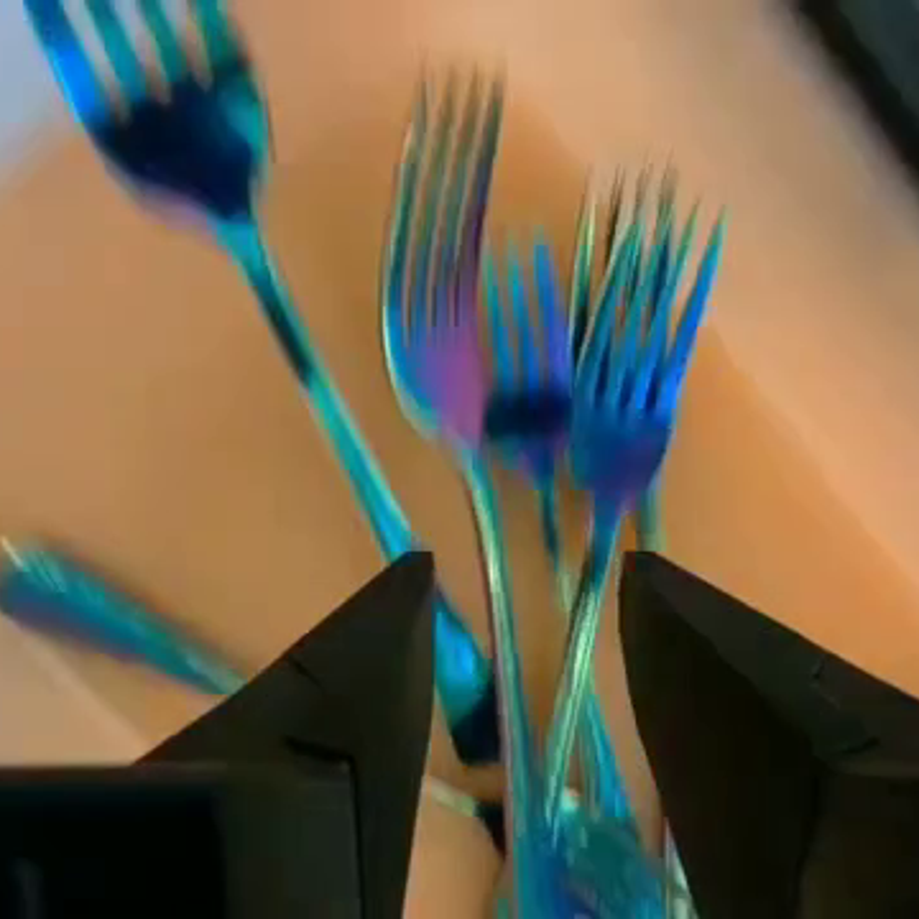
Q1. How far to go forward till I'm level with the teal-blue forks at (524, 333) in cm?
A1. 8.8 centimeters.

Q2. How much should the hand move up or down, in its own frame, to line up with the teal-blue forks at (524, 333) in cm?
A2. 1.7 centimeters up.

